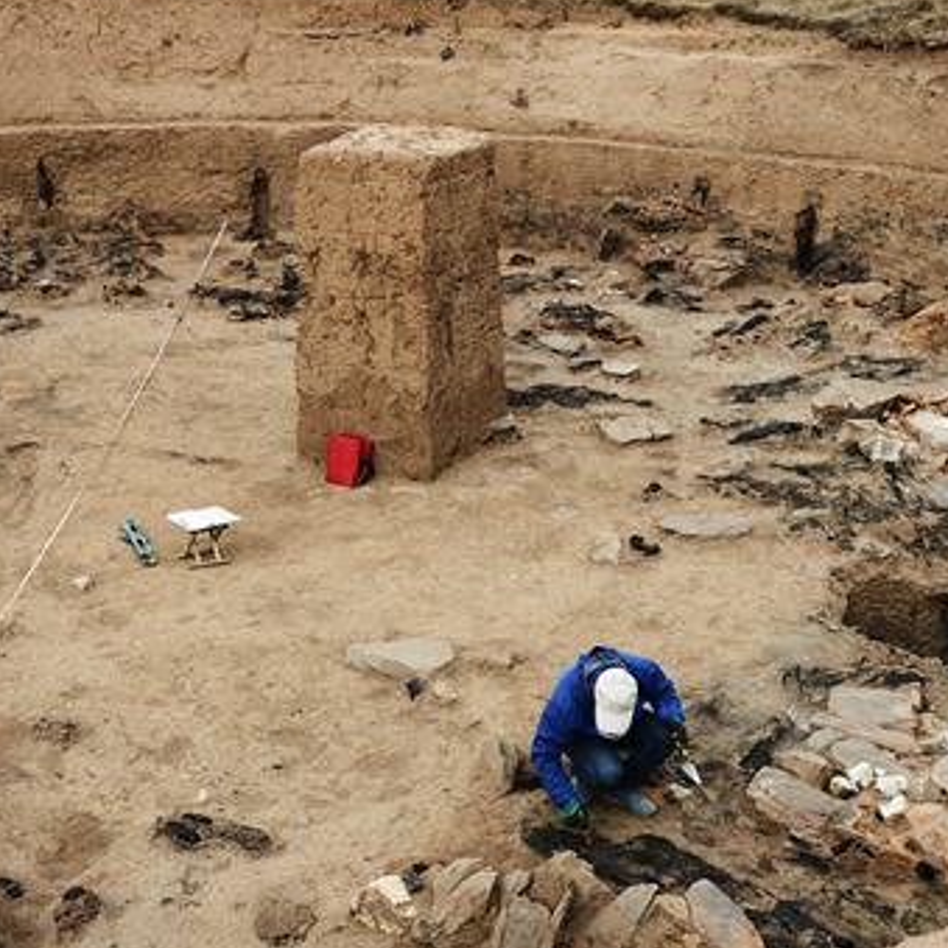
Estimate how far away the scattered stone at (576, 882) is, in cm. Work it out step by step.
Opposite edges: (528, 892), (613, 892)
Actual span ≈ 32.4 cm
Span in pixels = 613 − 528 = 85 px
Focal length ≈ 1150 px
Distance from the camera = focal length × actual span ÷ span in pixels = 1150 × 32.4 ÷ 85 = 438.4 cm
